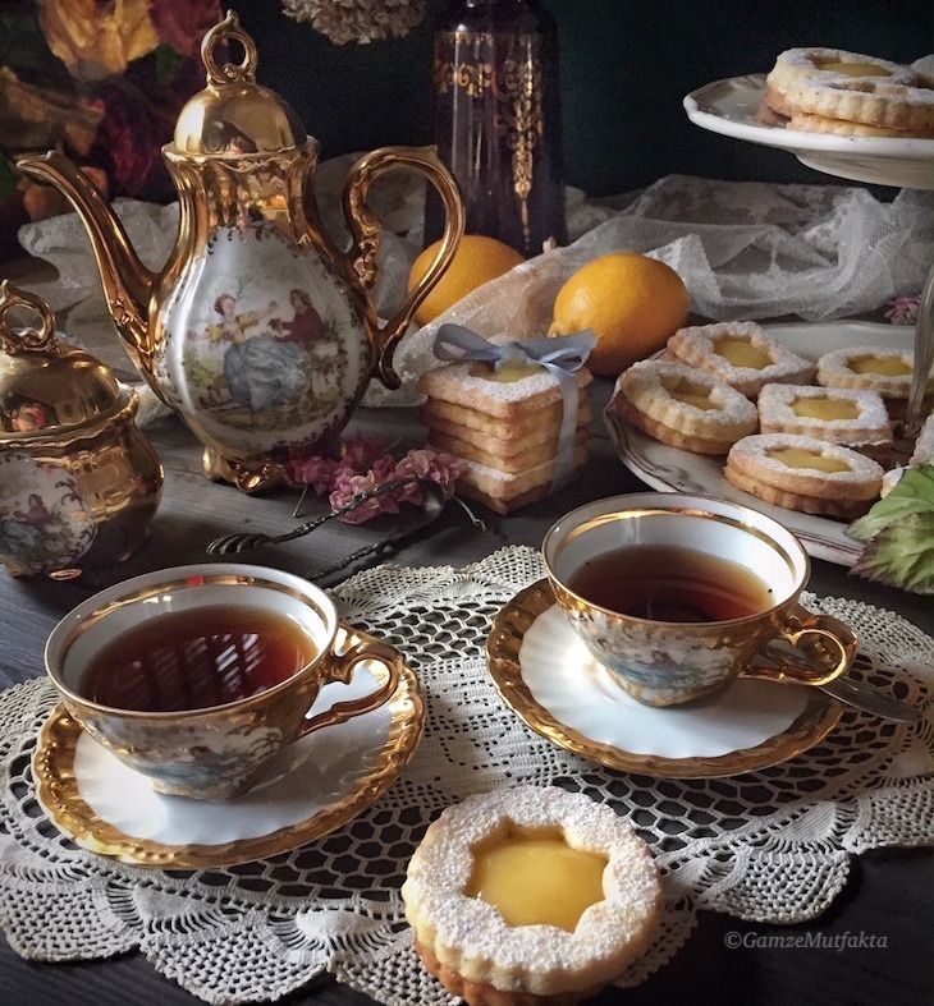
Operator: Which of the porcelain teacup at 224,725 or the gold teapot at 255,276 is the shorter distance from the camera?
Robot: Of the gold teapot at 255,276 and the porcelain teacup at 224,725, the one nearer the lens is the porcelain teacup.
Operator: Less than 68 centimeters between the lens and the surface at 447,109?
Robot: no
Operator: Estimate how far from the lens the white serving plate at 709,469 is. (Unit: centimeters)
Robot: In camera coordinates, the white serving plate at 709,469 has a depth of 79.0 centimeters.
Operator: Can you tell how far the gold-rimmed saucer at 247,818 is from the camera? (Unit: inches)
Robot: The distance from the camera to the gold-rimmed saucer at 247,818 is 23.1 inches.
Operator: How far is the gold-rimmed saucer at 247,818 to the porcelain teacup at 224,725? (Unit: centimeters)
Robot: From the gold-rimmed saucer at 247,818 to the porcelain teacup at 224,725 it is 3.9 centimeters.
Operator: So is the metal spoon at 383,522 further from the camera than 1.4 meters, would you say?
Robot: no
